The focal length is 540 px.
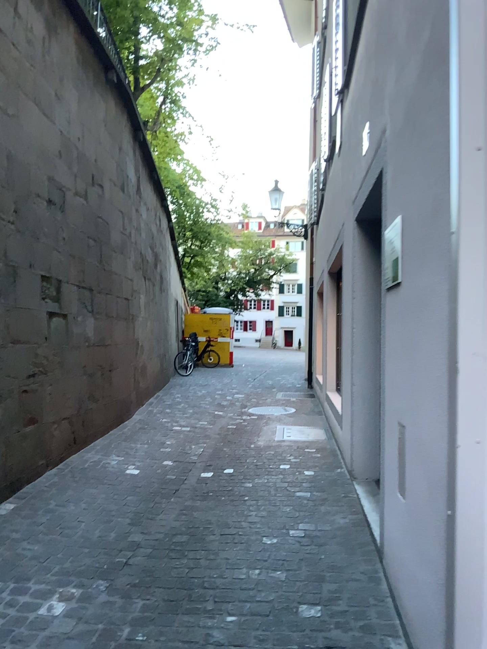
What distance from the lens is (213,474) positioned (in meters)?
4.43

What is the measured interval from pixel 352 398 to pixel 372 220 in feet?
5.12

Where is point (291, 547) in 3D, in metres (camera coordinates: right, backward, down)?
(0.28, -3.00, 1.29)

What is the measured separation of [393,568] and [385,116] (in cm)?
214

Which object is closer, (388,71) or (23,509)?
(388,71)

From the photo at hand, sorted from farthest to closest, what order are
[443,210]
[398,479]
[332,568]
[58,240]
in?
[58,240], [332,568], [398,479], [443,210]

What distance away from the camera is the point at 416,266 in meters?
2.04

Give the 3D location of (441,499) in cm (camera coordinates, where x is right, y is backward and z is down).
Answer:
(60, -161, 55)

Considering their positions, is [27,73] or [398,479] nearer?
[398,479]

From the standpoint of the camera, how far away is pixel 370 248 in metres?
4.03

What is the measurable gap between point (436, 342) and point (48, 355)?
12.1ft

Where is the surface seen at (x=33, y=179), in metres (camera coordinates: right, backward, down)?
(-1.73, -4.41, -1.13)

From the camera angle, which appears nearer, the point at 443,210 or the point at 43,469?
the point at 443,210

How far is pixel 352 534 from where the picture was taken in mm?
3152

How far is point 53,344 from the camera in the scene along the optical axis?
4.72 meters

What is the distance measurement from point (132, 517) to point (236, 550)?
84 centimetres

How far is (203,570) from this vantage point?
275 cm

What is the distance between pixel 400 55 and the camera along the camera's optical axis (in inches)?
89.4

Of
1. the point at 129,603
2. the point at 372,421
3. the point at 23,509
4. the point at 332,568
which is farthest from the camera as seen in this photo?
the point at 372,421

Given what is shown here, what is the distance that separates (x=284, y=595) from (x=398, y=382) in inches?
44.5

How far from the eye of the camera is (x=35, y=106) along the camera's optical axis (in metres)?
4.53

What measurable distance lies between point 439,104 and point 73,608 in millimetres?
2547

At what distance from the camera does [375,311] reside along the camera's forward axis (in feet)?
13.0
